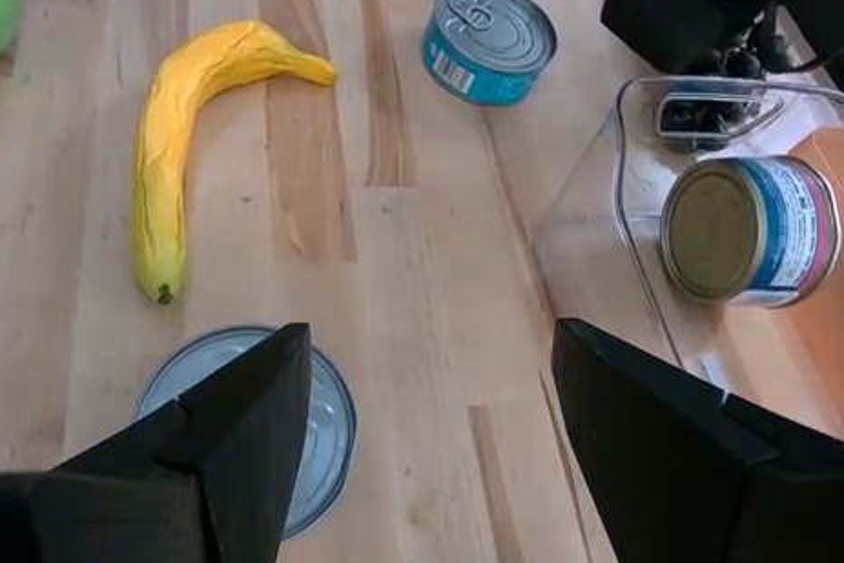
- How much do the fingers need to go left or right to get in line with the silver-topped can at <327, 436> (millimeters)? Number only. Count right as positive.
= -35
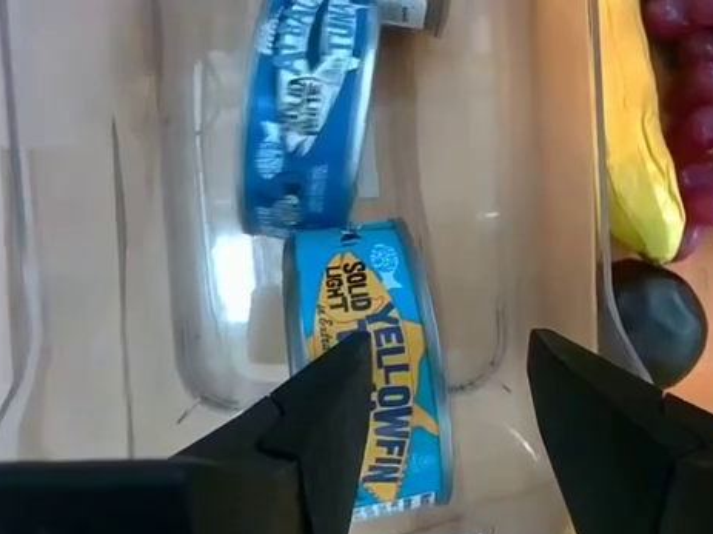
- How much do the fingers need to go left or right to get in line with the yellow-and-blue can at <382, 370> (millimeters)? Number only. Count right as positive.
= -17
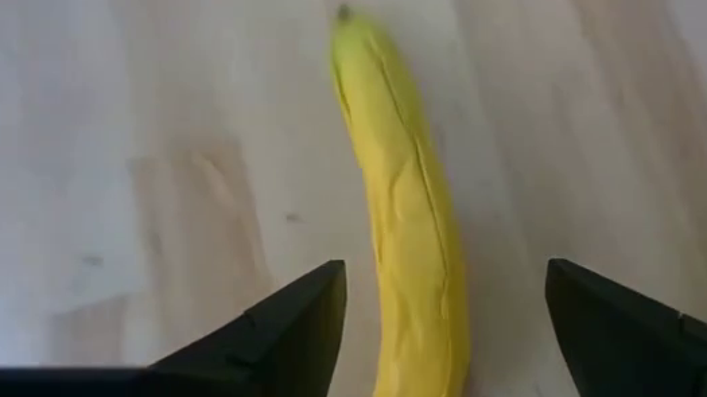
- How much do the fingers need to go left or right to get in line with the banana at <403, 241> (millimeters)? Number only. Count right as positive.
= -12
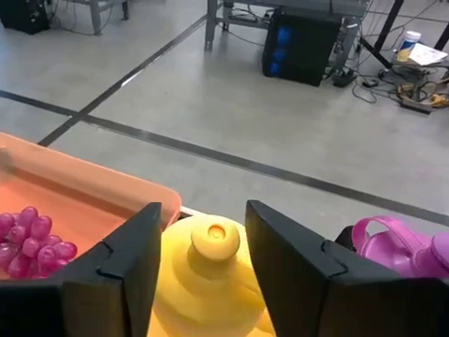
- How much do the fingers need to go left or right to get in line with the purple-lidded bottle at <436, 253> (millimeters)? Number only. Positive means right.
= 81
